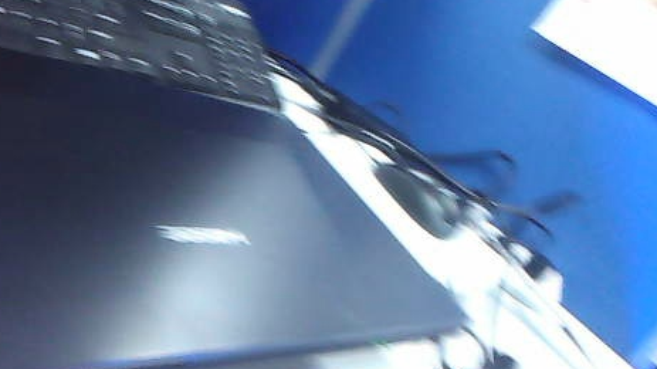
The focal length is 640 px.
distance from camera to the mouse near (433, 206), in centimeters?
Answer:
Depth: 57.2 cm.
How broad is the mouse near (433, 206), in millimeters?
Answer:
Around 36 mm, I'd say.
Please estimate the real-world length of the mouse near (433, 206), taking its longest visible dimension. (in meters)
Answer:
Probably 0.090 m.
